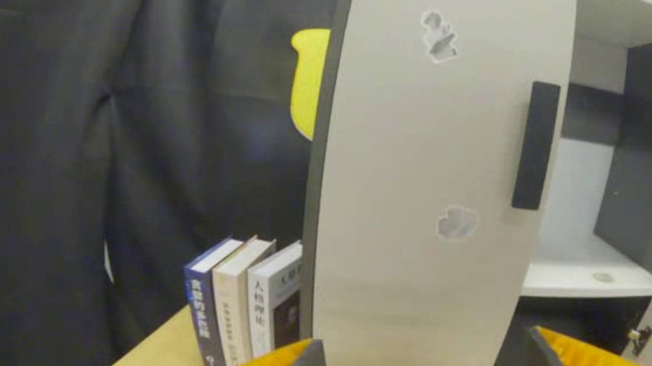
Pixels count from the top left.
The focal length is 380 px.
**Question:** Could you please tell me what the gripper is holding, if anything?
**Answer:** The gripper doesn't appear to be holding anything.

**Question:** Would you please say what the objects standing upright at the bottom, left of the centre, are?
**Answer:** They are three books standing side by side.

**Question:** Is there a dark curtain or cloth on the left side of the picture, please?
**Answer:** Yes, there is.

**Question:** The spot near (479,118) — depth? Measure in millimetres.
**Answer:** 347 mm

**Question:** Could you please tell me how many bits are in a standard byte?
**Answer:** Eight bits

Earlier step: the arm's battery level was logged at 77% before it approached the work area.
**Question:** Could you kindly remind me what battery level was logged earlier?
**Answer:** 77%

